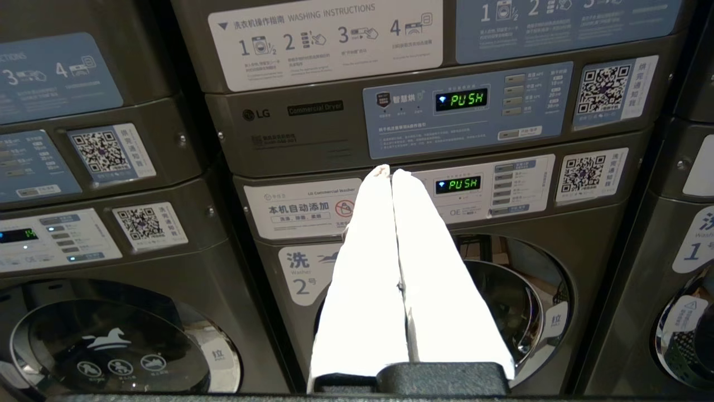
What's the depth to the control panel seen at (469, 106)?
49.9 centimetres
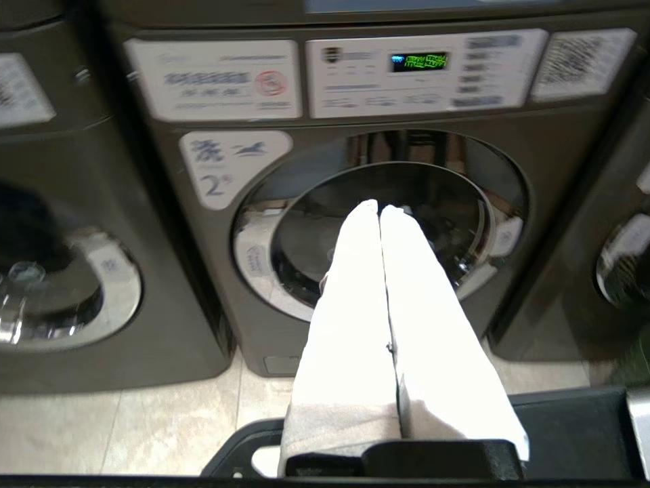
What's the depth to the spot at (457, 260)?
87.5 centimetres
